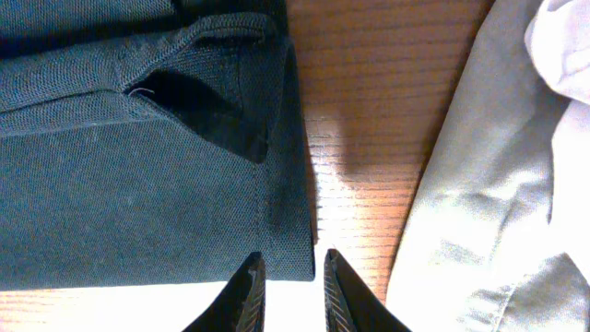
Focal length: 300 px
Q: The hem at <277, 184> is how far from the camera? (in mm) Tell me briefly.
A: Close to 116 mm.
Q: What depth does the camera see the surface at <17, 234> at? (in mm) Tell me briefly.
A: I'd say 134 mm.
Q: Estimate depth: the surface at <564, 98>. (in mm) Tell me briefly.
A: It's roughly 90 mm from the lens.
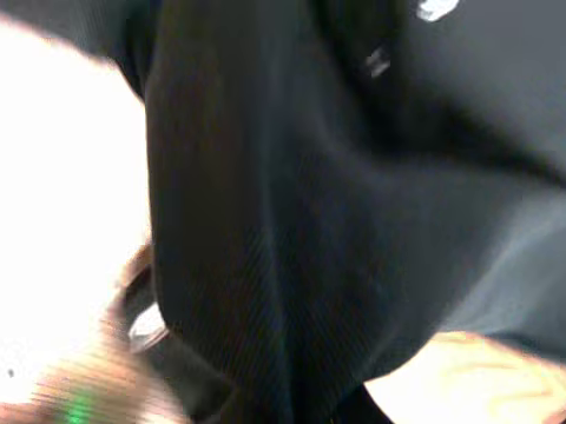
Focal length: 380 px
Q: The surface at <130, 351> is how far from the camera? (in mm) Tell me briefly.
A: Close to 227 mm.
Q: What depth does the camera see the surface at <512, 365> at? (in mm) Tell me briefly.
A: I'd say 383 mm.
Q: Estimate depth: the surface at <84, 254>. (in mm) Tell me briefly.
A: It's roughly 199 mm from the lens.
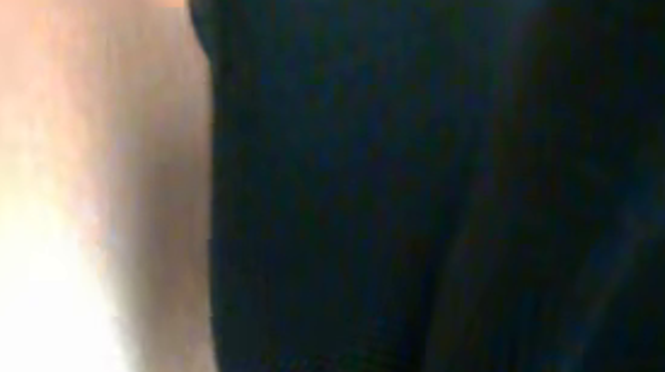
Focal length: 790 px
Q: The surface at <228, 194> is how far from the camera? (in mm) Tell me briefly.
A: Close to 139 mm.
Q: What depth does the camera see the surface at <334, 15> at? (in mm) Tell me briefly.
A: I'd say 140 mm.
Q: Estimate depth: the surface at <262, 66>. (in mm) Tell me briefly.
A: It's roughly 139 mm from the lens.
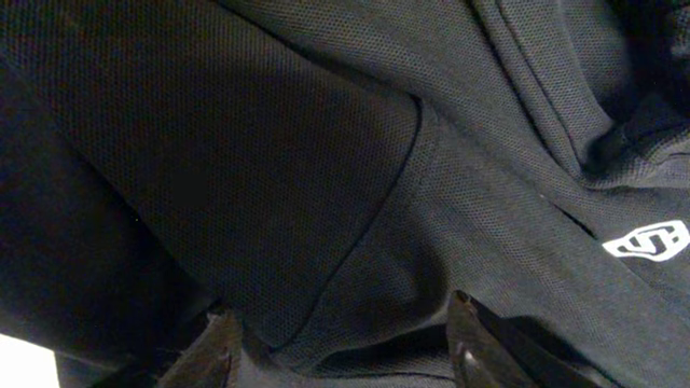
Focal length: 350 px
Q: The small white logo at <647, 243> is how far from the camera? (in mm) Tell me briefly.
A: Close to 115 mm.
Q: What depth does the camera see the black garment at <270, 140> at? (in mm) Tell me briefly.
A: I'd say 85 mm.
Q: Estimate depth: the surface at <628, 213>. (in mm) Tell me briefly.
A: It's roughly 109 mm from the lens.
